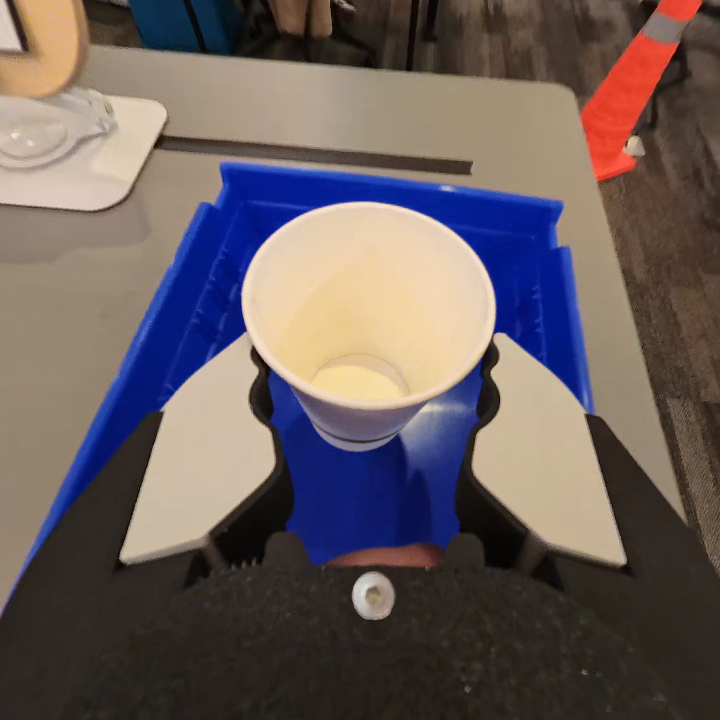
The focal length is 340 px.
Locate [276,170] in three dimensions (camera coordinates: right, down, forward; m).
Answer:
(-0.050, -0.117, 0.215)

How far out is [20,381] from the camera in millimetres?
272

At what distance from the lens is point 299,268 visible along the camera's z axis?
136 millimetres

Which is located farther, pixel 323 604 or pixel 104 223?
pixel 104 223

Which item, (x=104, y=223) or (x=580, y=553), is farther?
(x=104, y=223)

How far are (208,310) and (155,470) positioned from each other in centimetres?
15.8

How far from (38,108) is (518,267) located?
0.52 m

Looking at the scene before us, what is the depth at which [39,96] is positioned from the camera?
23.2cm

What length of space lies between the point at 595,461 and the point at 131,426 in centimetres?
18.4

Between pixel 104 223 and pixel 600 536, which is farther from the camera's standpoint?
pixel 104 223

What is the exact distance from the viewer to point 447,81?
42.1 cm

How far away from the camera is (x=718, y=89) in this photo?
158.5 cm

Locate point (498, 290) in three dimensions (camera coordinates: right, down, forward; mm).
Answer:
(108, -54, 260)

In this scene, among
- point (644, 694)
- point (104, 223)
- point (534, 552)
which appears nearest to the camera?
point (644, 694)

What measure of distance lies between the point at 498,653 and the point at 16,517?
30.9cm

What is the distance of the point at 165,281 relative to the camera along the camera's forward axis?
18.2 cm

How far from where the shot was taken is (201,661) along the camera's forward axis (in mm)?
45

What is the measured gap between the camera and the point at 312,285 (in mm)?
144

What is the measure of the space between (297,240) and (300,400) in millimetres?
59

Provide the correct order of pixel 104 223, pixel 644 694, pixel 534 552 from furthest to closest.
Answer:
pixel 104 223, pixel 534 552, pixel 644 694

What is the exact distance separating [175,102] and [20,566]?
46.0 centimetres

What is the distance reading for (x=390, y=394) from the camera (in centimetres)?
17.1

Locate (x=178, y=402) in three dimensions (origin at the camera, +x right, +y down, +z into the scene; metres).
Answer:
(-0.046, 0.011, 0.092)
